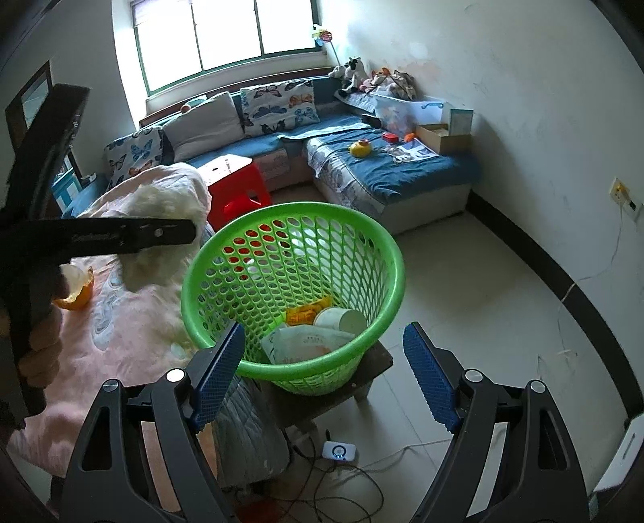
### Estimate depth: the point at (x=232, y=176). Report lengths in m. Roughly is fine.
0.88

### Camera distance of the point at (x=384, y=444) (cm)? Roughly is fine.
59

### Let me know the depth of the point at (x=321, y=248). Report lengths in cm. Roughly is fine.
41

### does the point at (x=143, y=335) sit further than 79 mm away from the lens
Yes

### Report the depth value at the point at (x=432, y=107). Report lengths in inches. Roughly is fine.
43

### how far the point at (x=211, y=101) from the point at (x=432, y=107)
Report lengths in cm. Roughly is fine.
160

